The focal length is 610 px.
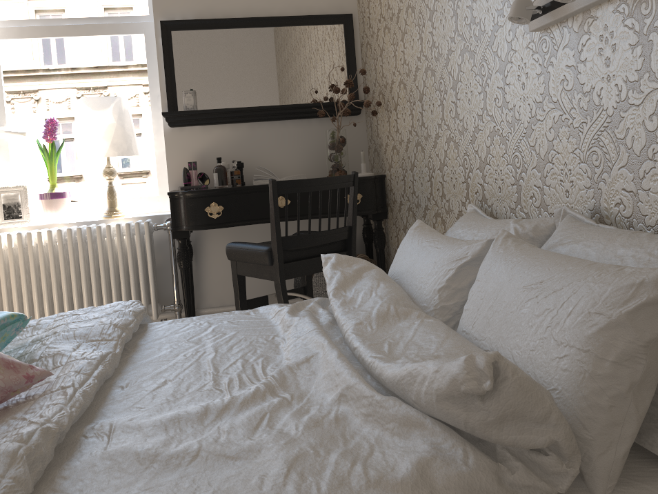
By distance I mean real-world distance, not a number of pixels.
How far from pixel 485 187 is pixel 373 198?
1175 millimetres

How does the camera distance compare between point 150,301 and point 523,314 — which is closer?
point 523,314

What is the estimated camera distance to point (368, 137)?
3.41 m

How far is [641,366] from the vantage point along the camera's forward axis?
85 cm

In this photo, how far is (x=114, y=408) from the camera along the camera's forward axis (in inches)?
45.6

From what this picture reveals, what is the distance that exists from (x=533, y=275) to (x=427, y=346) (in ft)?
0.75

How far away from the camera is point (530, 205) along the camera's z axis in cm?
168

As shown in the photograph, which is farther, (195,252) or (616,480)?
(195,252)

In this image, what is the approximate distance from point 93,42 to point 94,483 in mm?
3079

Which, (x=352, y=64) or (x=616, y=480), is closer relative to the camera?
(x=616, y=480)

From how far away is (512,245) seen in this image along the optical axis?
1.24 meters

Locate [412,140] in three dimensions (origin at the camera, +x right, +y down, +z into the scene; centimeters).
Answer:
(36, -47, 264)

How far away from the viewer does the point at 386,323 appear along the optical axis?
1355mm

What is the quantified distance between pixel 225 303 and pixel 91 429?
2.39 m

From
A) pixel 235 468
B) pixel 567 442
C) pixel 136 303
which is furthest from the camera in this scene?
pixel 136 303

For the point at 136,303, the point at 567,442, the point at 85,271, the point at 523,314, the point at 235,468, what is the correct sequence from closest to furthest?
the point at 567,442 < the point at 235,468 < the point at 523,314 < the point at 136,303 < the point at 85,271

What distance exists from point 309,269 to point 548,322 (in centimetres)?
162

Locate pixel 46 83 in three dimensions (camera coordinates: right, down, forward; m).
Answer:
(-1.59, -0.92, 3.36)

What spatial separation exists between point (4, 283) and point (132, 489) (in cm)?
259

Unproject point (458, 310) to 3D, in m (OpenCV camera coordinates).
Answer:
(0.30, 0.15, 1.44)

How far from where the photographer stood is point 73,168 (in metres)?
3.44

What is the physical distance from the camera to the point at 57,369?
1.25 meters

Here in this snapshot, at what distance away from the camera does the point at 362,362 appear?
1.21 m
